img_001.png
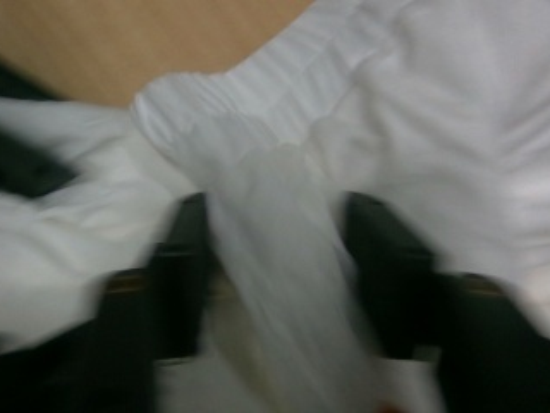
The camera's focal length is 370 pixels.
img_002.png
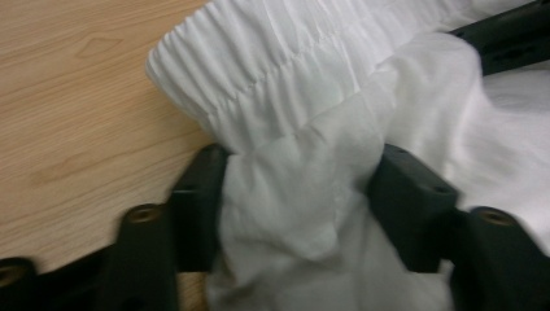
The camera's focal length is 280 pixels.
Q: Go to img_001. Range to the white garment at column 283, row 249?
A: 12.5 cm
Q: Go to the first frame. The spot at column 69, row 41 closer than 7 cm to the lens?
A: no
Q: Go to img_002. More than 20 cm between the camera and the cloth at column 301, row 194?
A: no
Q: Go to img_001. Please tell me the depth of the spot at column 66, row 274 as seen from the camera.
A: 10.2 cm
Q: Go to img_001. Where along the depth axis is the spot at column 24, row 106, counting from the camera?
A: 13.6 cm
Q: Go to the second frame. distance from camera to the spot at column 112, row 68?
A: 13.0 cm
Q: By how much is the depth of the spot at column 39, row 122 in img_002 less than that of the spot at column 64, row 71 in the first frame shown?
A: 4.0 cm
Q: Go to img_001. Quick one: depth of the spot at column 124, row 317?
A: 6.0 cm
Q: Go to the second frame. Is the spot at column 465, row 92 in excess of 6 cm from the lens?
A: yes
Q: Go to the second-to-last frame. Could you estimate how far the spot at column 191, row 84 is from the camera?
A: 16.5 cm
